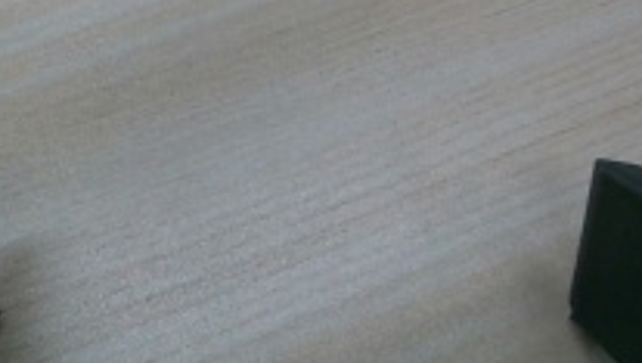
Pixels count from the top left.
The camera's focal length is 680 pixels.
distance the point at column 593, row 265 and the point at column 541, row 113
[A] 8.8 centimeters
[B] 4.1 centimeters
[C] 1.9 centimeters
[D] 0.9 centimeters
[B] 4.1 centimeters
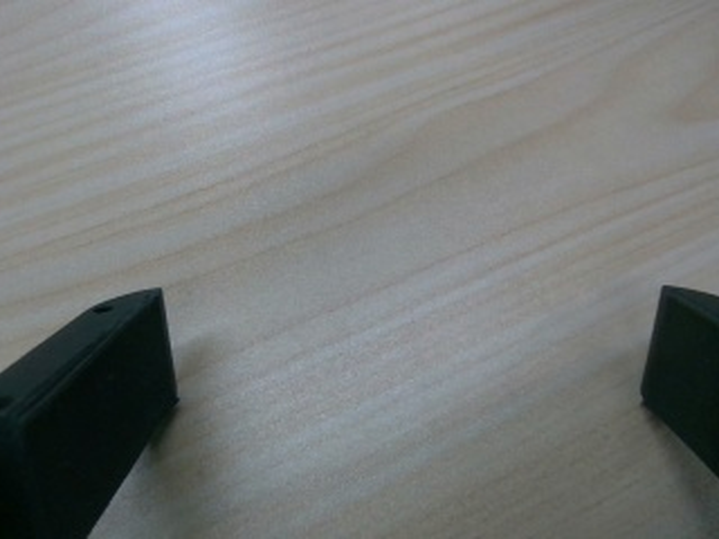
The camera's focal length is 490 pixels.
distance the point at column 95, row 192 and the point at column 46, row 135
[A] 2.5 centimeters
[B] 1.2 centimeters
[A] 2.5 centimeters
